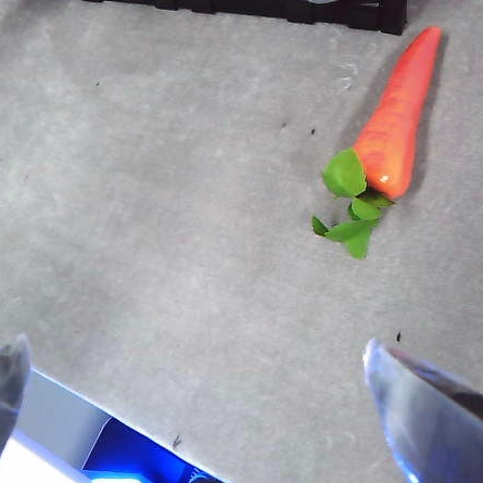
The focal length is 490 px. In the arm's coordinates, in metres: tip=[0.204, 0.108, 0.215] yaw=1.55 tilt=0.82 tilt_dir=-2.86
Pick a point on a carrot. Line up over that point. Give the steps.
Carrot: pixel (384, 145)
Going straight down, the gripper lands at: (293, 419)
Error right in the image ≈ 0.074 m
Error up in the image ≈ 0.165 m
Image right, in the arm's axes = (cos(yaw), sin(yaw)) = (cos(1.55), sin(1.55)) = (0.021, 1.000)
Image up, in the arm's axes = (-sin(yaw), cos(yaw)) = (-1.000, 0.021)
Move = error right * image right + error up * image up = 0.074 * (0.021, 1.000) + 0.165 * (-1.000, 0.021) = (-0.163, 0.077) m
New position = tip + move = (0.204, 0.108) + (-0.163, 0.077) = (0.041, 0.185) m
Length of the move = sqrt((-0.163)^2 + 0.077^2) = 0.180 m
Lined up before the move (within 0.02 m)? 0.180 >= 0.02, so no
